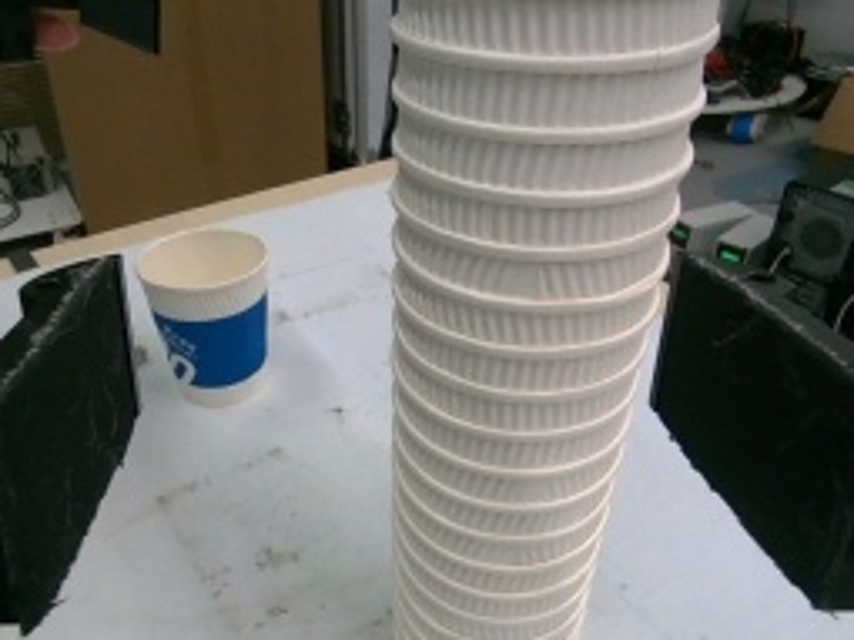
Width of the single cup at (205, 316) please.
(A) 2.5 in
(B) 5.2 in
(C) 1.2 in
(A) 2.5 in
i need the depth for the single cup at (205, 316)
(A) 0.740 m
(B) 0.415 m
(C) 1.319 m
(B) 0.415 m
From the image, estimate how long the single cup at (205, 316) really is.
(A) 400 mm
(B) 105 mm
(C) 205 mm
(B) 105 mm
